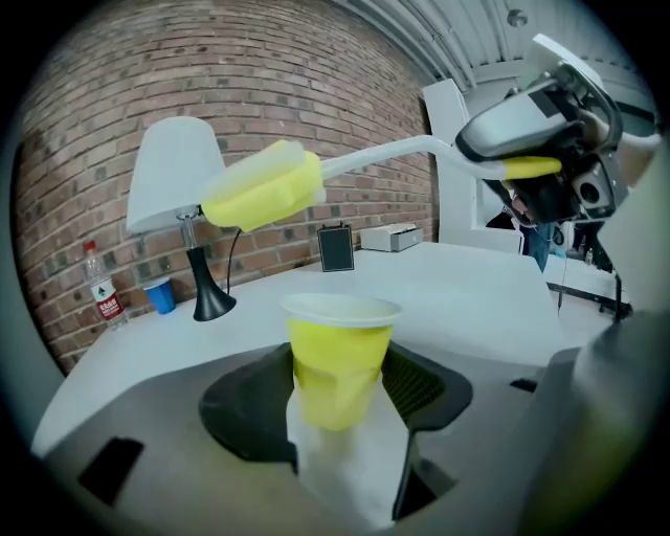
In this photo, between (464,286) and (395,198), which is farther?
(395,198)

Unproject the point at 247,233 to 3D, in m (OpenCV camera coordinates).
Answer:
(-0.253, -0.089, 0.415)

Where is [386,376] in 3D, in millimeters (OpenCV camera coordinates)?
(29, 65, 79)

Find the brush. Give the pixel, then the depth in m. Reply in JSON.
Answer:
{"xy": [264, 190], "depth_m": 0.077}

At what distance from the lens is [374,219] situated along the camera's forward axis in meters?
0.719

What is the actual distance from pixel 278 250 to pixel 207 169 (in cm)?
31.6

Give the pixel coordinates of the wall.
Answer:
(315,106)

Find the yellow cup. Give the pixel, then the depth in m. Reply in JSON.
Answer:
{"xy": [337, 357], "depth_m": 0.063}

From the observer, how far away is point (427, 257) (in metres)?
0.468

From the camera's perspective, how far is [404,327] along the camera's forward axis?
194 mm

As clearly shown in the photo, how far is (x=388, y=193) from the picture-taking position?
755 mm

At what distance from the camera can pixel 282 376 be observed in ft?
0.218

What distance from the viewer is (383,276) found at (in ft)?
1.198

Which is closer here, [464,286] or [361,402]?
[361,402]

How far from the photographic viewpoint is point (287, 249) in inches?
19.55

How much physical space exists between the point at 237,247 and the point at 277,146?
411 millimetres

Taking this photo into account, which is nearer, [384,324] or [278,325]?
[384,324]

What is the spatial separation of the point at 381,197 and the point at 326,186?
0.322 meters

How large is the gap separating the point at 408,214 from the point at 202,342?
106.0 cm

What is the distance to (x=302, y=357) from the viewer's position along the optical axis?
0.070 m
